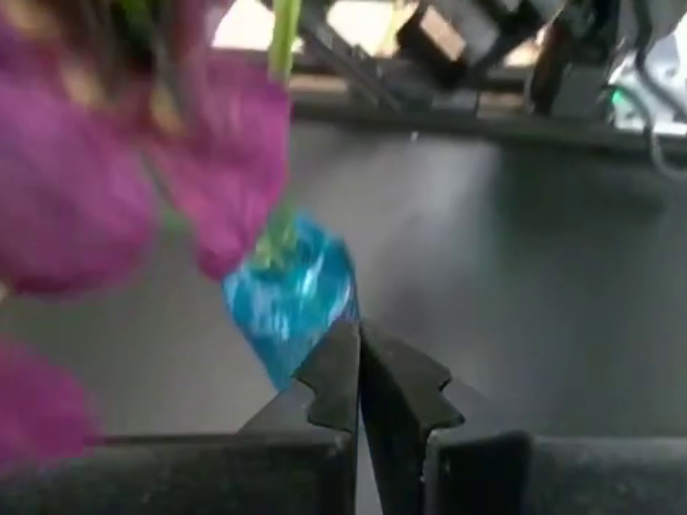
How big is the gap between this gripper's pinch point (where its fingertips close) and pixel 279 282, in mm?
60

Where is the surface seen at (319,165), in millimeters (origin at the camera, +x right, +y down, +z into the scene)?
(-20, -75, 378)

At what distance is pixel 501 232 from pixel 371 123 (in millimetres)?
150

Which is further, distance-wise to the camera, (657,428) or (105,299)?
(105,299)

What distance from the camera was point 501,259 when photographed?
31.2cm

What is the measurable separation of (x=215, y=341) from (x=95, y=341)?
0.09 meters

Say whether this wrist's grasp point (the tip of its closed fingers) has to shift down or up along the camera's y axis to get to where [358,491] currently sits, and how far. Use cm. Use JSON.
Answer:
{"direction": "down", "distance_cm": 10.4}

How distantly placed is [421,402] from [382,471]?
23 millimetres

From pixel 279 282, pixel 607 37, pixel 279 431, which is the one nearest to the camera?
pixel 279 431

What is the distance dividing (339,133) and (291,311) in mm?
266

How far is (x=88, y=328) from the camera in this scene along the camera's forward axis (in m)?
0.31

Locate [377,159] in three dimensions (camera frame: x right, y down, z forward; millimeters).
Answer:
(27, -79, 375)

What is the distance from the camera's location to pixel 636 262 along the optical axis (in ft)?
0.99

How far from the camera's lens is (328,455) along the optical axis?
0.03m

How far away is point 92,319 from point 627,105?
413mm

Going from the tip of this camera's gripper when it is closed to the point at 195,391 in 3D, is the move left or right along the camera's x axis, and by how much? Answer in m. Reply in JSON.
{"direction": "left", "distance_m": 0.096}

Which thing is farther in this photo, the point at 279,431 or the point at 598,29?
the point at 598,29

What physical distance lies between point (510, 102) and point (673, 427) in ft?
0.83

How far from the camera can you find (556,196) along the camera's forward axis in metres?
0.34

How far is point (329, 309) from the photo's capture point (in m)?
0.17

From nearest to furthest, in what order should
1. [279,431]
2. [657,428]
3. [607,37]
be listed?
[279,431] < [657,428] < [607,37]

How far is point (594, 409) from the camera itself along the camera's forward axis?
0.26 meters

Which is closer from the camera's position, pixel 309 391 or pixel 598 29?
pixel 309 391

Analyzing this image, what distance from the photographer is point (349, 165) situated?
0.38 m

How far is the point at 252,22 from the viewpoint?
19.26 inches

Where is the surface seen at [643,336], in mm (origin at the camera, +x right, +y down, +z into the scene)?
(174, 46, 275)

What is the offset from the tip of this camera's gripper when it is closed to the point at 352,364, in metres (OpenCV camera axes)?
(-0.003, 0.000, -0.030)
